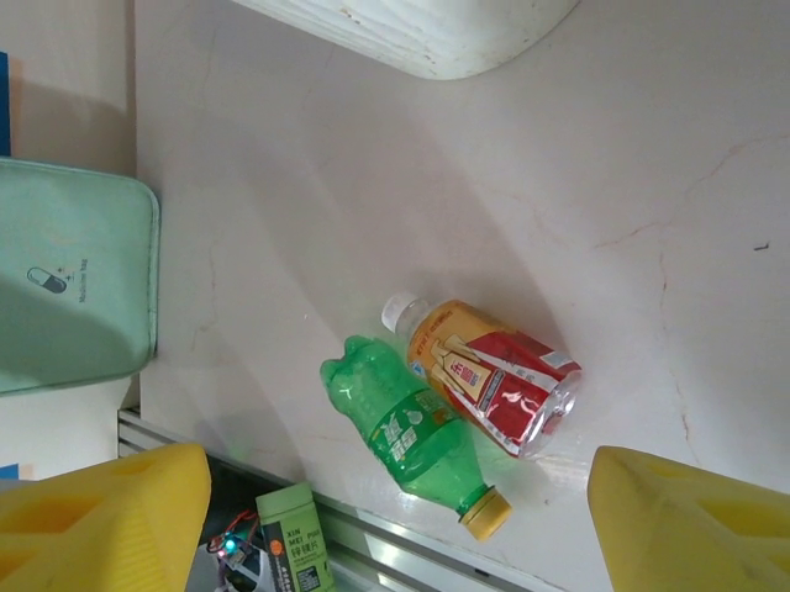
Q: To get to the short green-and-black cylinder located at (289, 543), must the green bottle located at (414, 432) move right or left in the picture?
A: left
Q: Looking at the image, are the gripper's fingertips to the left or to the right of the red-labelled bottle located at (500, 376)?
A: left
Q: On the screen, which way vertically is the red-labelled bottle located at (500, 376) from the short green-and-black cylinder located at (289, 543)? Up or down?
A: up
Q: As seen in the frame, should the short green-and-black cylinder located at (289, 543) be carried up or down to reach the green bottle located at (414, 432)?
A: up
